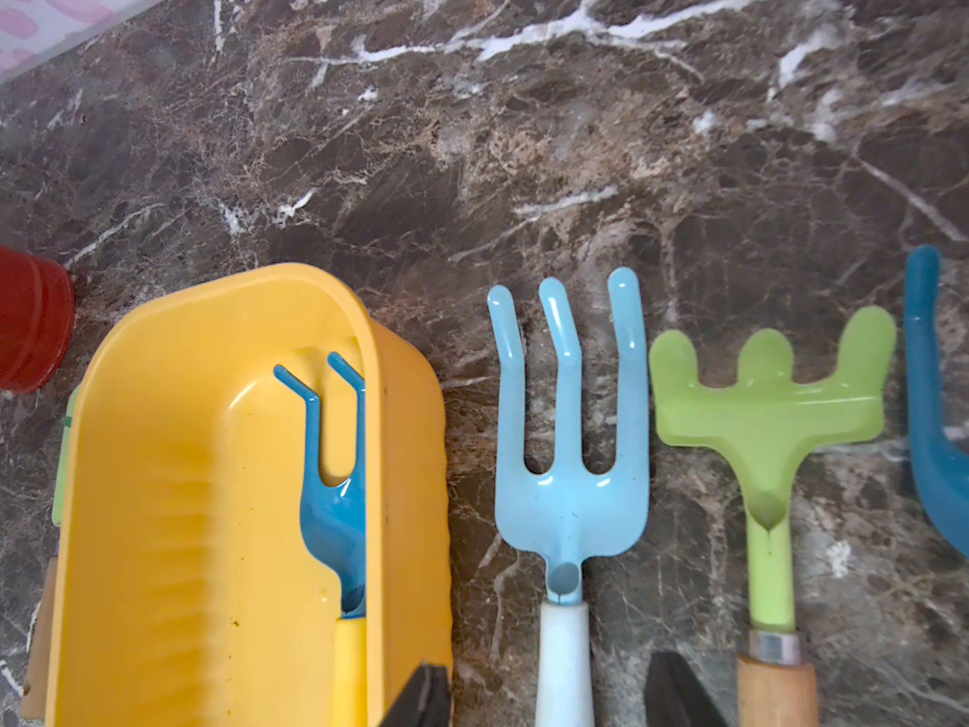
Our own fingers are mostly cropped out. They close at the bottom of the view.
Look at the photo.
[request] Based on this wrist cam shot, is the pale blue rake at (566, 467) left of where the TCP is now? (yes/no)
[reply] No
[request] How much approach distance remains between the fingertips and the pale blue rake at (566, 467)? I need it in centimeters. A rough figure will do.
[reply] About 10 centimeters, forward only.
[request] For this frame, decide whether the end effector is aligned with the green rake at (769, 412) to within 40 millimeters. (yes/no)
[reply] No
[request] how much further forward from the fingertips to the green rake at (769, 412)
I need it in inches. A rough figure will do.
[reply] Roughly 4 inches ahead of the tips.
